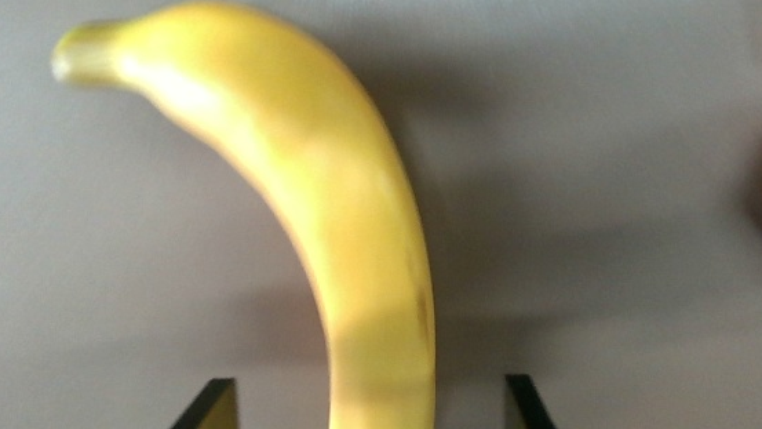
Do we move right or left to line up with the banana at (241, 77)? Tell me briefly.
To reach the banana at (241, 77), the hand has to go left.

